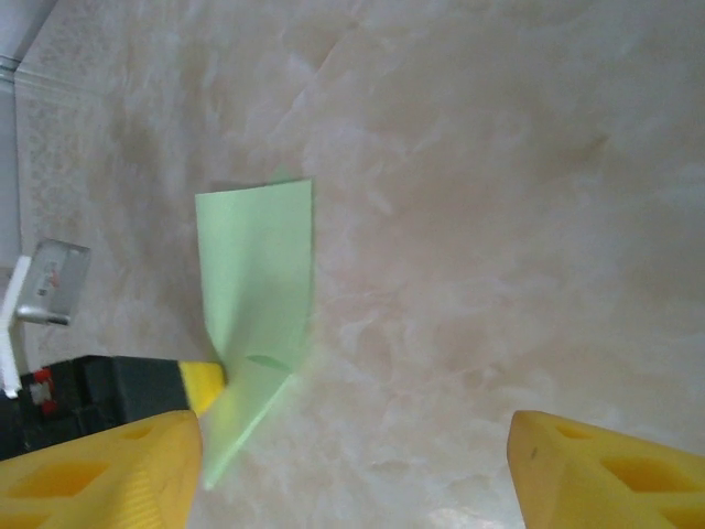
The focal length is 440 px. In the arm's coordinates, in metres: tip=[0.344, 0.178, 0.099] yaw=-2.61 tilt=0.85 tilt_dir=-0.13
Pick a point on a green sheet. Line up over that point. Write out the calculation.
Green sheet: at (259, 265)
Going straight down, the gripper lands at: (514, 370)
Error right in the image: about -0.150 m
Error up in the image: about 0.044 m
Image right, in the arm's axes = (cos(yaw), sin(yaw)) = (cos(-2.61), sin(-2.61)) = (-0.862, -0.507)
Image up, in the arm's axes = (-sin(yaw), cos(yaw)) = (0.507, -0.862)
Move = error right * image right + error up * image up = -0.150 * (-0.862, -0.507) + 0.044 * (0.507, -0.862) = (0.152, 0.038) m
Goal = tip + move = (0.344, 0.178) + (0.152, 0.038) = (0.496, 0.216) m
Length of the move = sqrt(0.152^2 + 0.038^2) = 0.157 m
Lined up already (within 0.02 m)? 0.157 >= 0.02, so no
